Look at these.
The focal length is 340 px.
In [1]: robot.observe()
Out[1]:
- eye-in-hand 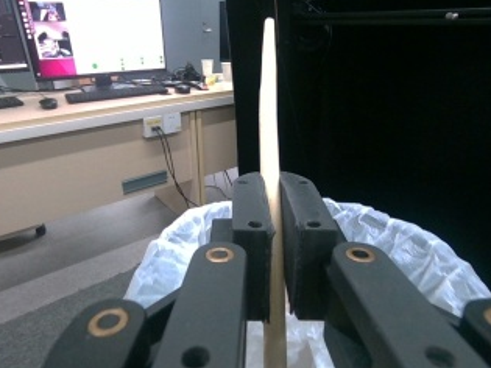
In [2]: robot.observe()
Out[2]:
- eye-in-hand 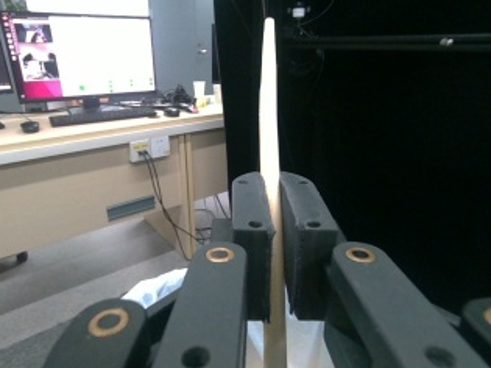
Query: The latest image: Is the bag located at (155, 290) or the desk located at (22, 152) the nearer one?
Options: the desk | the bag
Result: the bag
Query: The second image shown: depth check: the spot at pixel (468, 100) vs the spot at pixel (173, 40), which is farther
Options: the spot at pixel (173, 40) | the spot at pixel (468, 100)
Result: the spot at pixel (173, 40)
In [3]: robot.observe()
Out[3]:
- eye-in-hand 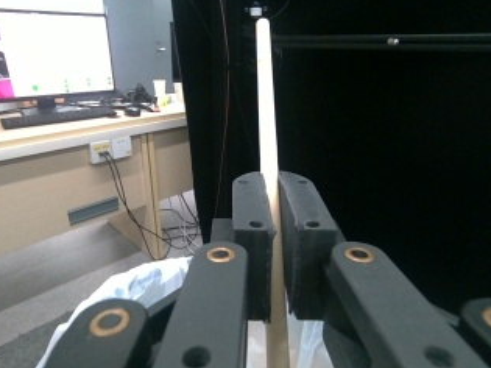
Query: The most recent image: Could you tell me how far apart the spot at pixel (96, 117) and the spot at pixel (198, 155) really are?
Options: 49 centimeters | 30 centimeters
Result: 49 centimeters
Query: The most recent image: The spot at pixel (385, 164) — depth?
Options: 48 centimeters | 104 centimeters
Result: 104 centimeters
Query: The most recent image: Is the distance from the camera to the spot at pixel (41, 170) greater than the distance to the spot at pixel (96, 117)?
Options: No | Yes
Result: No
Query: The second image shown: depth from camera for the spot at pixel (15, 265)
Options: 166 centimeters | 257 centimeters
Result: 166 centimeters
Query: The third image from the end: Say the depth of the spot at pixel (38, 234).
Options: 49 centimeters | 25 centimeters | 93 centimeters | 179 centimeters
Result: 179 centimeters
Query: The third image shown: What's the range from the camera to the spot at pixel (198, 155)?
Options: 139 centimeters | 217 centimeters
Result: 139 centimeters
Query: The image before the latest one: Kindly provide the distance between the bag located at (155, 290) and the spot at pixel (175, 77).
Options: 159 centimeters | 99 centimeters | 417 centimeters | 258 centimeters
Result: 417 centimeters
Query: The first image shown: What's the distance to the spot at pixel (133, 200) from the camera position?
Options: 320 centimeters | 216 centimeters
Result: 216 centimeters
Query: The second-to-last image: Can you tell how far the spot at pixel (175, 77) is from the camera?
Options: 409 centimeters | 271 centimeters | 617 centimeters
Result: 409 centimeters
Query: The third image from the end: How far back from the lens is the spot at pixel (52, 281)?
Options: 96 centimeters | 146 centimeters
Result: 146 centimeters
